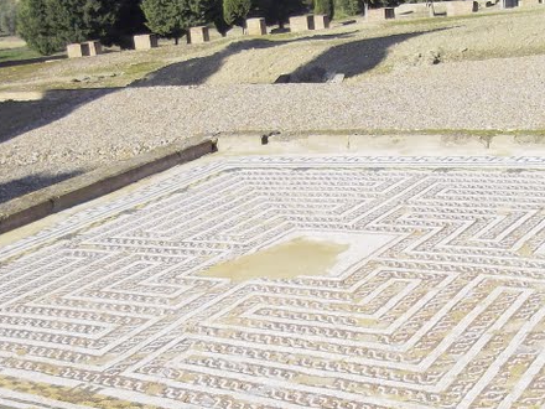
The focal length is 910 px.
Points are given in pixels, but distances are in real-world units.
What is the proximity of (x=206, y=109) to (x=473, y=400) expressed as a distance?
8197 mm

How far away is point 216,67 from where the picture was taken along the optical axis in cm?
1567

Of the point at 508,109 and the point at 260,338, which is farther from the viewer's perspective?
the point at 508,109

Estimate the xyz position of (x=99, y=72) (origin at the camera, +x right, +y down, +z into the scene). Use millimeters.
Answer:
(-3511, -2670, 19484)

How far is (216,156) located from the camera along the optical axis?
302 inches

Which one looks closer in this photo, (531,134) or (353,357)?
(353,357)

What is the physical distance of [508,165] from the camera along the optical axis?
6024 millimetres

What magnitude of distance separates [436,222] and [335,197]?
0.96m

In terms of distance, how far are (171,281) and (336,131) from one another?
327 centimetres

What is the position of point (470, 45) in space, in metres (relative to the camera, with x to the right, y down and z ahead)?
(3.05, -2.43, 14.13)

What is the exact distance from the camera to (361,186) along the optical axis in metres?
6.00

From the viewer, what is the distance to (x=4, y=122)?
12263 millimetres

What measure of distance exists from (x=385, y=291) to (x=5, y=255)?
94.7 inches

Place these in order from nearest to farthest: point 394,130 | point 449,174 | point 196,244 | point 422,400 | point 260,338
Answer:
point 422,400 → point 260,338 → point 196,244 → point 449,174 → point 394,130

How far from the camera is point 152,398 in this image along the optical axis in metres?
3.19

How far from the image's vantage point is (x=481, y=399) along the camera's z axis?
2.90 m

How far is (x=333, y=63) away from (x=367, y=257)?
10343 millimetres

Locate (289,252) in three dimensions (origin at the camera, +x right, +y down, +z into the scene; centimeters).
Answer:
(9, 25, 476)

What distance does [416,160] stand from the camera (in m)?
6.55

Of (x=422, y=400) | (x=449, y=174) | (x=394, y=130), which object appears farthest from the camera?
(x=394, y=130)

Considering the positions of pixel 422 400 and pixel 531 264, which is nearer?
pixel 422 400

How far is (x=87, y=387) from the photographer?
3.35m

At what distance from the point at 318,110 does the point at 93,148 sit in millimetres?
2360
